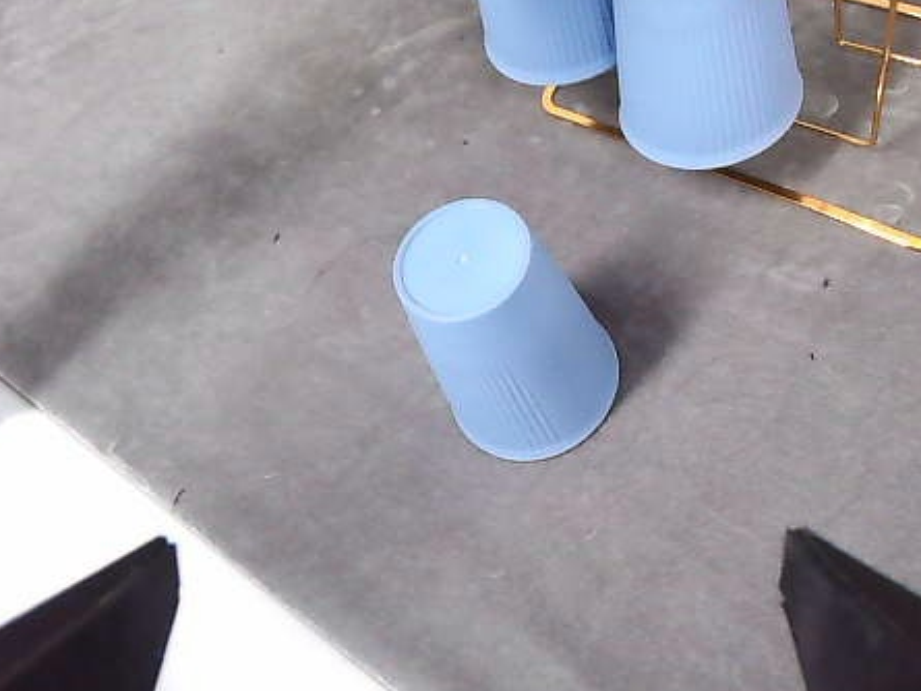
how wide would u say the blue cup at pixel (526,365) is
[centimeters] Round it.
The breadth of the blue cup at pixel (526,365) is about 7 cm.
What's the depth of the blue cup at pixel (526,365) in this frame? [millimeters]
From the viewpoint of this photo, the blue cup at pixel (526,365) is 370 mm away.
